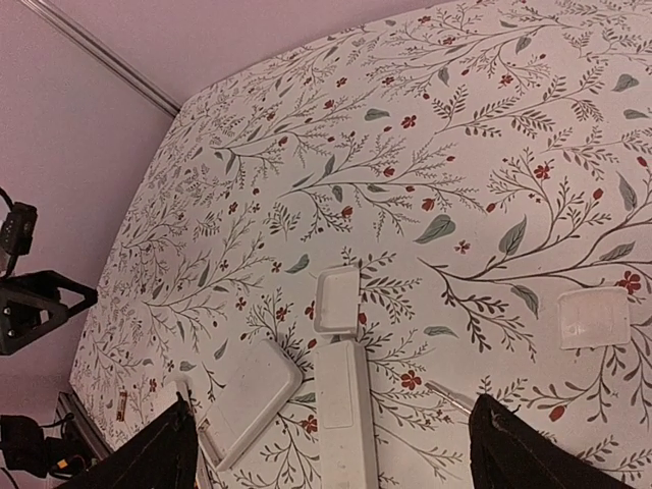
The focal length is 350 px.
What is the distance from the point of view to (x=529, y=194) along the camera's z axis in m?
0.23

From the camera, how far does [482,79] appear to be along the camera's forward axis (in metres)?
0.29

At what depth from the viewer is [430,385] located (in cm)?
21.1

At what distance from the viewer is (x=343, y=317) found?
270 millimetres

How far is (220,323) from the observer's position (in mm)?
350

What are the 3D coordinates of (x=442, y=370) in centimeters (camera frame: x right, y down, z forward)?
(7.7, 8.5, 21.3)

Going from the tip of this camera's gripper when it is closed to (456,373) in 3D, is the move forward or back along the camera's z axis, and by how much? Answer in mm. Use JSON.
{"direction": "forward", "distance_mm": 113}

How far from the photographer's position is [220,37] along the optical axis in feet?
1.83

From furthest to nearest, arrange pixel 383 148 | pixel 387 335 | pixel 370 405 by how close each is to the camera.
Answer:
pixel 383 148, pixel 387 335, pixel 370 405

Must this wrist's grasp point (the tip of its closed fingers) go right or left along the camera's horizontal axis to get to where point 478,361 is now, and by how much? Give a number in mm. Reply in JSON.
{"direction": "right", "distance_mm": 96}

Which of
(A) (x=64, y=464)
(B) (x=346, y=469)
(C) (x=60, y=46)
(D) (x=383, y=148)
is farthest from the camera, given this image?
(C) (x=60, y=46)

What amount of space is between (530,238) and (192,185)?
0.48 m

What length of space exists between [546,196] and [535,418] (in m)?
0.15

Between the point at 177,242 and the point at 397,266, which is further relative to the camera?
the point at 177,242

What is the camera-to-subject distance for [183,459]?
8.2 centimetres

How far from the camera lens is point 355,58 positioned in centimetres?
42.4

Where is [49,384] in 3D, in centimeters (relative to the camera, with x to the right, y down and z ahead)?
(-59.4, 30.3, 53.3)

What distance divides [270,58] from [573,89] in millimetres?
518

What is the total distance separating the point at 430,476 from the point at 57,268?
755 millimetres

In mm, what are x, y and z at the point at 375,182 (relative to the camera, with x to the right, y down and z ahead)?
(44, -55, 314)

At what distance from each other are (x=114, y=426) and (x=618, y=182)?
0.64 metres

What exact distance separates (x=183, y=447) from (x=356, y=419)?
5.91 inches

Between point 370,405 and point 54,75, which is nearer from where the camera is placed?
point 370,405

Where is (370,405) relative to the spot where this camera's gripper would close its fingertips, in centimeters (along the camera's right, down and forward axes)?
(2.8, 6.2, 13.0)

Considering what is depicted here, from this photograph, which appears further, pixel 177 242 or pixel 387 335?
pixel 177 242

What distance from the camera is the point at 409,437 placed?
20.4 cm

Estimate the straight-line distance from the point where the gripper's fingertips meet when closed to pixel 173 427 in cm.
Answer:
4.6
